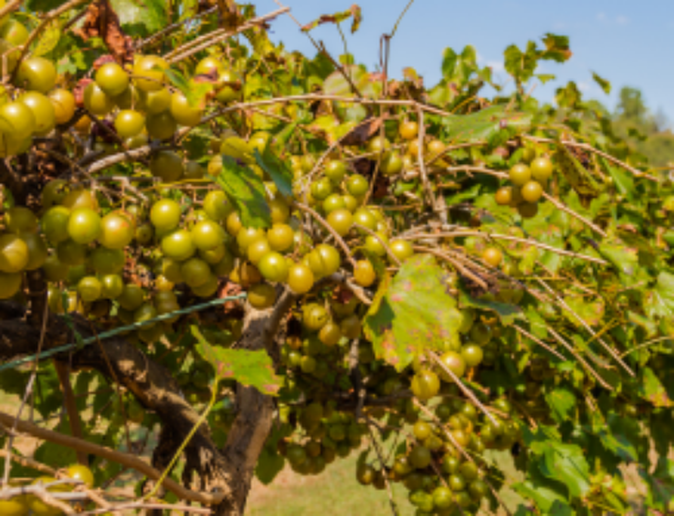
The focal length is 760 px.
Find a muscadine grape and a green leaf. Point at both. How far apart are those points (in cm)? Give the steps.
Muscadine grape: pixel (39, 111), depth ≈ 40.7 cm
Green leaf: pixel (413, 313), depth ≈ 54.7 cm
Gap in the image plane ≈ 24.6 cm
Depth gap = 54.7 - 40.7 = 14.0 cm
Distance = sqrt(gap in the image plane^2 + depth gap^2) = sqrt(24.6^2 + 14.0^2) = 28.3 cm
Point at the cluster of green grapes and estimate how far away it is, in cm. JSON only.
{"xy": [526, 183], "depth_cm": 67.6}
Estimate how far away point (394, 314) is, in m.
0.54
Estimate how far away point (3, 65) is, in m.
0.41
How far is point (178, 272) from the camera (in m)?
0.51
